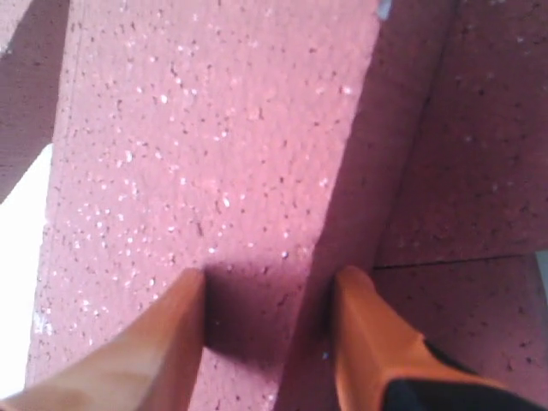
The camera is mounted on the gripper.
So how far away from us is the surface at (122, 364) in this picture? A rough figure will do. In camera coordinates, the surface at (122, 364) has a depth of 7 cm.
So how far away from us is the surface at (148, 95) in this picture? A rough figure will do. In camera coordinates, the surface at (148, 95) has a depth of 13 cm.
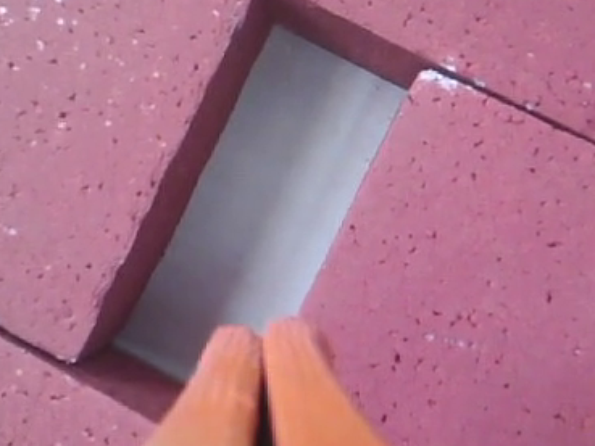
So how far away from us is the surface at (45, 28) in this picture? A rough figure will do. In camera coordinates, the surface at (45, 28) has a depth of 22 cm.
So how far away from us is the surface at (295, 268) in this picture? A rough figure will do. In camera coordinates, the surface at (295, 268) has a depth of 27 cm.
